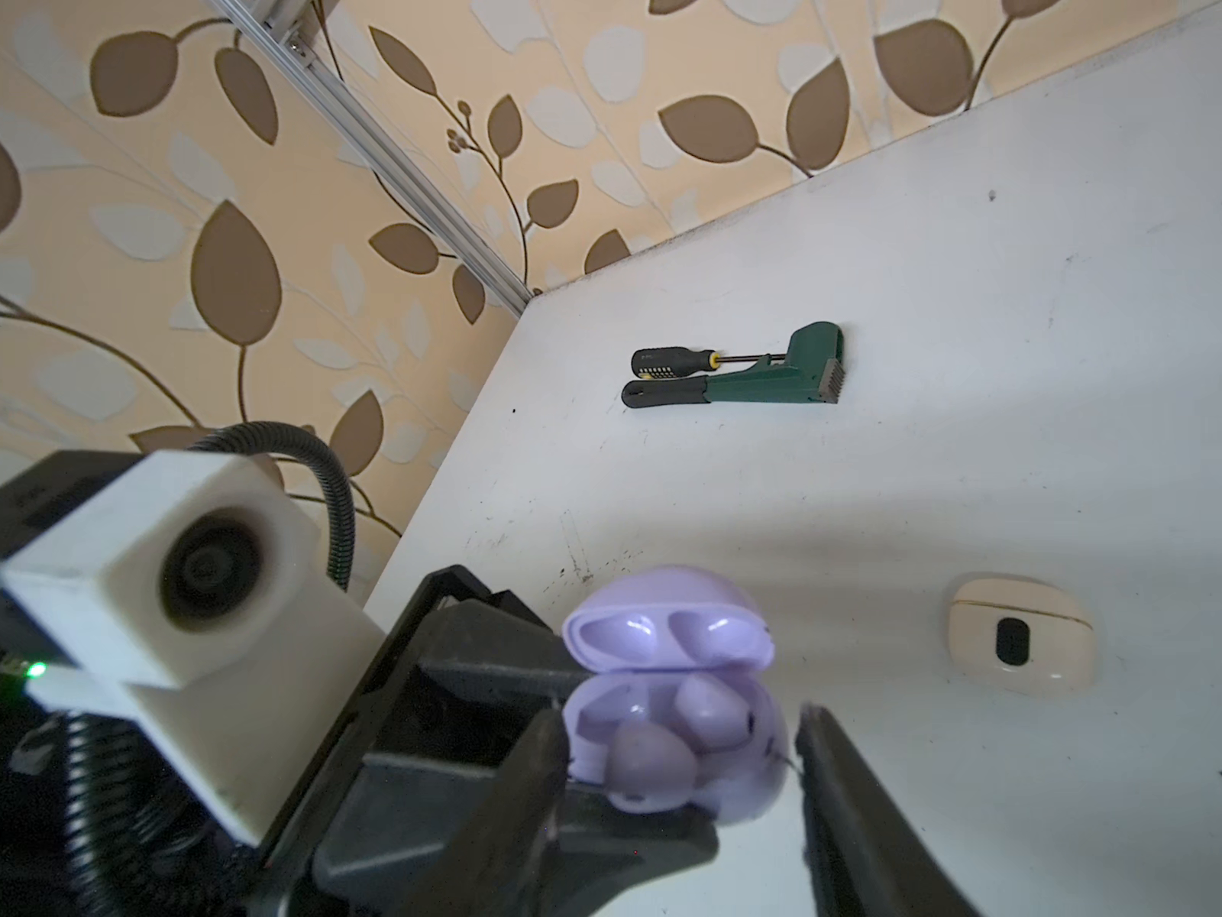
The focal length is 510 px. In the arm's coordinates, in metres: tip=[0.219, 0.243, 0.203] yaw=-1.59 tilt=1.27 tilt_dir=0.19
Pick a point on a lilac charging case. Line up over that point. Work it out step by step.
Lilac charging case: pixel (730, 783)
Going straight down, the gripper lands at: (723, 762)
Offset right in the image ≈ 0.000 m
Offset up in the image ≈ -0.002 m
Image right, in the arm's axes = (cos(yaw), sin(yaw)) = (cos(-1.59), sin(-1.59)) = (-0.019, -1.000)
Image up, in the arm's axes = (-sin(yaw), cos(yaw)) = (1.000, -0.019)
Move = offset right * image right + offset up * image up = 0.000 * (-0.019, -1.000) + (-0.002) * (1.000, -0.019) = (-0.002, 0.000) m
New position = tip + move = (0.219, 0.243) + (-0.002, 0.000) = (0.217, 0.243) m
Length of the move = sqrt((-0.002)^2 + 0.000^2) = 0.002 m
Lined up before moving (within 0.02 m)? 0.002 < 0.02, so yes
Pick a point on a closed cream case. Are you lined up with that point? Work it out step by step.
Closed cream case: pixel (1021, 636)
Going straight down, the gripper lands at: (723, 762)
Offset right in the image ≈ 0.064 m
Offset up in the image ≈ 0.070 m
Image right, in the arm's axes = (cos(yaw), sin(yaw)) = (cos(-1.59), sin(-1.59)) = (-0.019, -1.000)
Image up, in the arm's axes = (-sin(yaw), cos(yaw)) = (1.000, -0.019)
Move = offset right * image right + offset up * image up = 0.064 * (-0.019, -1.000) + 0.070 * (1.000, -0.019) = (0.069, -0.065) m
New position = tip + move = (0.219, 0.243) + (0.069, -0.065) = (0.288, 0.178) m
Length of the move = sqrt(0.069^2 + (-0.065)^2) = 0.095 m
Lined up (within 0.02 m)? 0.095 >= 0.02, so no
